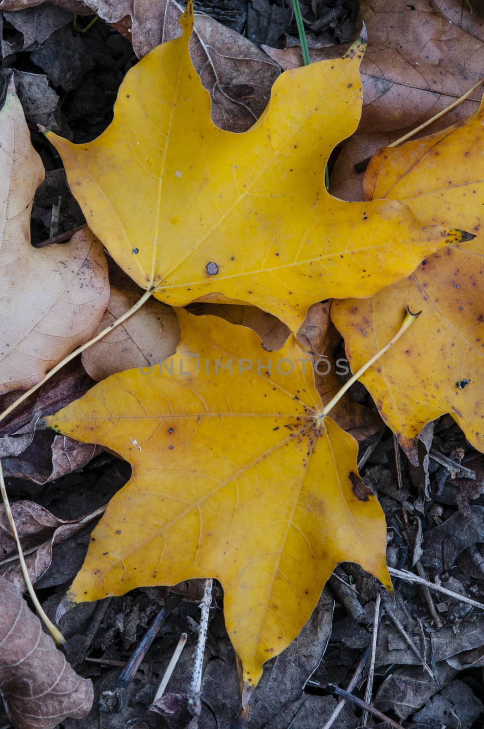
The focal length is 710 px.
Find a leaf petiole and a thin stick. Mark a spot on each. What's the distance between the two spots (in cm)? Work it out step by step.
Leaf petiole: pixel (372, 361), depth ≈ 21.1 cm
Thin stick: pixel (200, 652), depth ≈ 20.2 cm
Difference across the image ≈ 9.7 cm
Depth difference = 21.1 - 20.2 = 0.9 cm
Total distance = √(difference across the image² + depth difference²) = √(9.7² + 0.9²) = 9.7 cm
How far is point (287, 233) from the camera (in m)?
0.20
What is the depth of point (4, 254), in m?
0.20
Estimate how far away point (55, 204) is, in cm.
22.9
